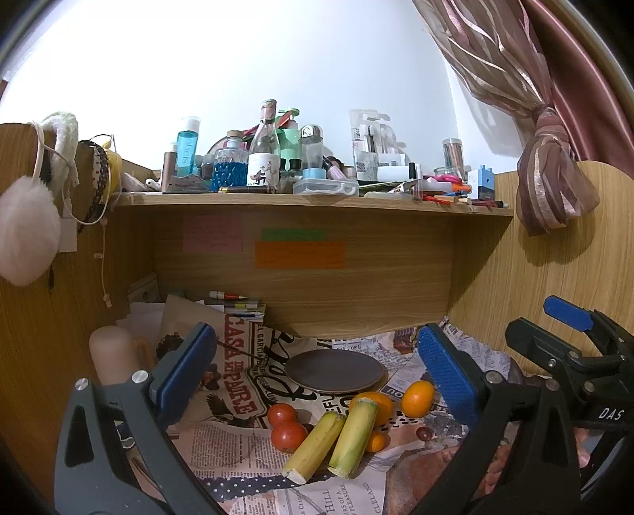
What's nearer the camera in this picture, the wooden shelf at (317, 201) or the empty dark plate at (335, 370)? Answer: The wooden shelf
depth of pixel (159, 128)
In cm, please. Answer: About 47.1 cm
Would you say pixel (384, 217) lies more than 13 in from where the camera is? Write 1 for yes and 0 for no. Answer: 1
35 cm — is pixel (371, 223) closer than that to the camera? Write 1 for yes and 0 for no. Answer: 0
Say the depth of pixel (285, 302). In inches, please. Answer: About 22.1 in
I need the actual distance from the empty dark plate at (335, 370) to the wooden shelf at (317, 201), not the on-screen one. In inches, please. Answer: About 13.4 in
